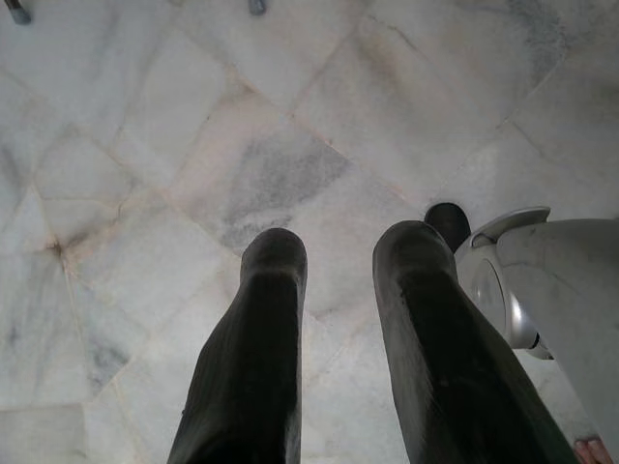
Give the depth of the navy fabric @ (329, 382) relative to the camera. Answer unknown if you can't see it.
unknown
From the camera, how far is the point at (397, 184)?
584 mm
